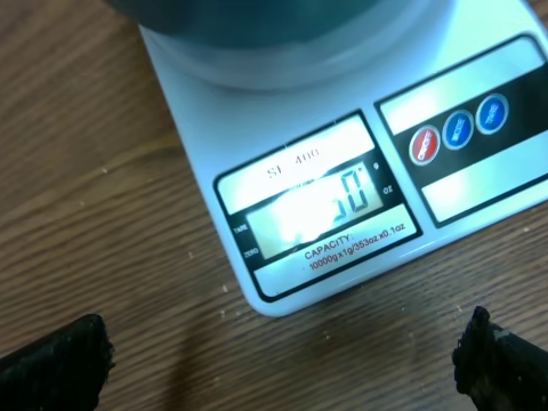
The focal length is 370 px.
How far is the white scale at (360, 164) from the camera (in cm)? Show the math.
Physical size ≈ 15.1 cm
Edges: (197, 179), (546, 34)
Apparent size = √((546 − 197)² + (179 − 34)²) = 378 px
Distance from the camera = focal length × physical size ÷ apparent size = 370 × 15.1 ÷ 378 = 14.8 cm
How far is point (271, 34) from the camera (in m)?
0.119
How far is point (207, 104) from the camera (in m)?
0.160
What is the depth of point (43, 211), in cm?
18.6
